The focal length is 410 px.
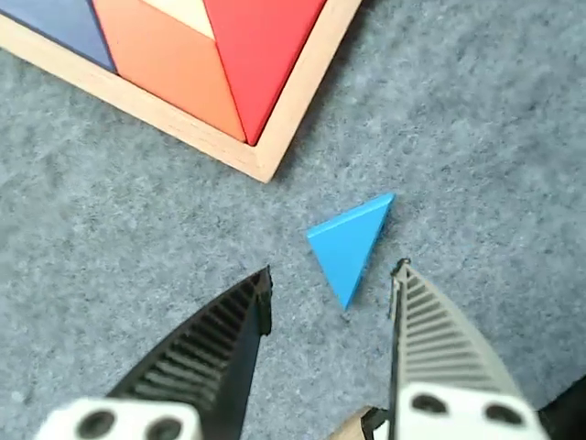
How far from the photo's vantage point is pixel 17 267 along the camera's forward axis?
0.172 meters

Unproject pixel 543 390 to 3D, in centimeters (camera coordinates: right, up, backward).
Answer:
(10.1, -6.8, -16.6)

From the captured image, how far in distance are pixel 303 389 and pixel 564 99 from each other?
146 mm

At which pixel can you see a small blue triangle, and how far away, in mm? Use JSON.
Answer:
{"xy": [350, 240], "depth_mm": 151}

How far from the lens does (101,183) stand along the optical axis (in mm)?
160

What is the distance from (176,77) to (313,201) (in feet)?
0.210

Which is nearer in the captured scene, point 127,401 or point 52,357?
point 127,401

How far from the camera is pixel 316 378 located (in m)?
0.173

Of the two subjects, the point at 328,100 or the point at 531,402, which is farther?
the point at 531,402

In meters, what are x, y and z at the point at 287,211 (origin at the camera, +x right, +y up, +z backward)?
(-0.002, 0.004, -0.156)

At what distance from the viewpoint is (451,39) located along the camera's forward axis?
13.7cm

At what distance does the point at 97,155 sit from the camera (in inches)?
6.20

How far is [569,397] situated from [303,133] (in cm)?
14.8

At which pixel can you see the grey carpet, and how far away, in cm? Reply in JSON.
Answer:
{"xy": [476, 120], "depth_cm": 14.3}

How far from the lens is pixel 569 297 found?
15.6 cm

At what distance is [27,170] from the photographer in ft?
0.528

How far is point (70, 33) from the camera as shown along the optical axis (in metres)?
0.138

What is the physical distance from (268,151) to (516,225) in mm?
94

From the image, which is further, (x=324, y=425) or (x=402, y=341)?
(x=324, y=425)
